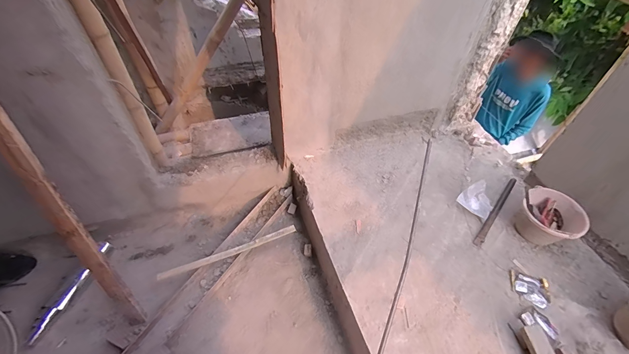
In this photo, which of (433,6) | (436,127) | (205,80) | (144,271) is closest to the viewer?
(433,6)

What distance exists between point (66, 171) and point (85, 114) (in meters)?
0.304

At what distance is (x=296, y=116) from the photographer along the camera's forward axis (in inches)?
52.45

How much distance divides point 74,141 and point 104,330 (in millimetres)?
805

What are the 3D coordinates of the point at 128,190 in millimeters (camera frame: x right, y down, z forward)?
(-856, 60, 1369)

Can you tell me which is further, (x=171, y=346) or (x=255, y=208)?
(x=255, y=208)

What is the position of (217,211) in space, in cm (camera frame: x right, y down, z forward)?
(-54.2, 19.3, 165.3)

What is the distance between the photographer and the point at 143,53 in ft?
4.970

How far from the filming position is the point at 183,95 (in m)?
1.905

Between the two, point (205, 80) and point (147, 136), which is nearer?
point (147, 136)

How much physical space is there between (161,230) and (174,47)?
1.130 metres

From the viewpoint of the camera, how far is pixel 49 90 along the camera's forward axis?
3.174ft

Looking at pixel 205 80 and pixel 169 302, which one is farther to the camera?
pixel 205 80

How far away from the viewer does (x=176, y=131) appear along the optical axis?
198.9 centimetres

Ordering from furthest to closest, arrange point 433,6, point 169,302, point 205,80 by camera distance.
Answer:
point 205,80, point 169,302, point 433,6

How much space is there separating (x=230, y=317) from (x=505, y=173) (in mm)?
1478

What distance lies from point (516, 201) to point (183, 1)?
2.013 m

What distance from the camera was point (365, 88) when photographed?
1.325m

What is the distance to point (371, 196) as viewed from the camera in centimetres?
141.8

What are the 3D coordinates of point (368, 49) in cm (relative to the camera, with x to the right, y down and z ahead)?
(21.7, -51.3, 119.5)

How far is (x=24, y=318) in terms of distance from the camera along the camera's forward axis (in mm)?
1254

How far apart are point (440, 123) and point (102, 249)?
1819 millimetres

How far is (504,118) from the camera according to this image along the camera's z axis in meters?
1.955
